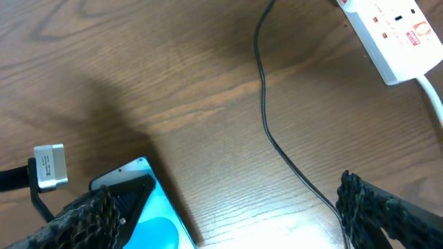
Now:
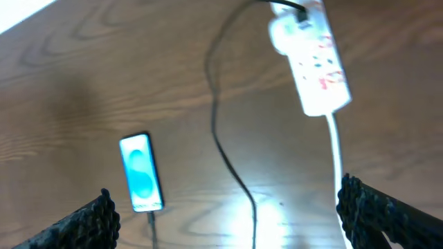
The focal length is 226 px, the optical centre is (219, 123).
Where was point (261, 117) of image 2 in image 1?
[329, 98]
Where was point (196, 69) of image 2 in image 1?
[227, 53]
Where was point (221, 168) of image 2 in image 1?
[286, 176]
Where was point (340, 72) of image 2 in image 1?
[426, 22]
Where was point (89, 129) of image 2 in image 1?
[72, 161]
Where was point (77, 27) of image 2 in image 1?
[40, 25]
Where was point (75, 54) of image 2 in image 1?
[40, 61]
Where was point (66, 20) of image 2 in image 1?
[23, 18]
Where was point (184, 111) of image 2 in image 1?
[219, 110]
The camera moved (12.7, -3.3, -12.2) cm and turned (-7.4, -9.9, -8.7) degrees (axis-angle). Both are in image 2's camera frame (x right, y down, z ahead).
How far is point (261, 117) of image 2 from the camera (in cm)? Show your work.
Match in image 1: (329, 98)
Lens distortion: small
Without the rotation = (329, 98) rotated by (7.4, 9.9, 8.7) degrees = (390, 86)
Parallax in x = 390 - 261 = 129 px
Pixels from centre = 390 - 219 = 171 px
Depth = (focal length × move right - pixels from centre × move ahead) / parallax = (226 × 12.7 - 171 × (-12.2)) / 129 = (2870.2 - (-2086.2)) / 129 = 4956.4 / 129 = 38.4 cm
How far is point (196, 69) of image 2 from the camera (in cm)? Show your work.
Match in image 1: (227, 53)
Lens distortion: small
Without the rotation = (227, 53) rotated by (7.4, 9.9, 8.7) degrees = (282, 22)
Parallax in x = 282 - 196 = 86 px
Pixels from centre = 282 - 219 = 63 px
Depth = (focal length × move right - pixels from centre × move ahead) / parallax = (226 × 12.7 - 63 × (-12.2)) / 86 = (2870.2 - (-768.6)) / 86 = 3638.8 / 86 = 42.3 cm
